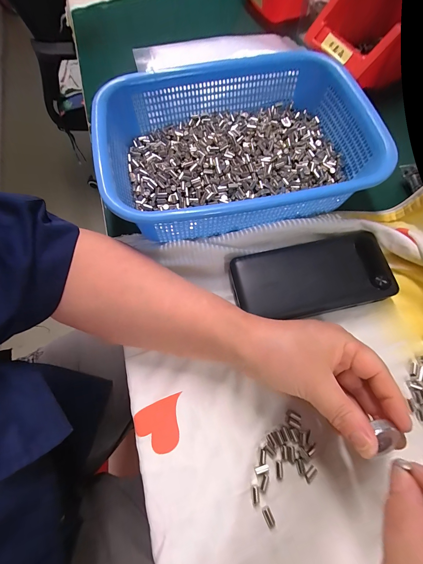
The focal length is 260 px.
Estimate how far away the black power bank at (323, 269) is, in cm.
26.4
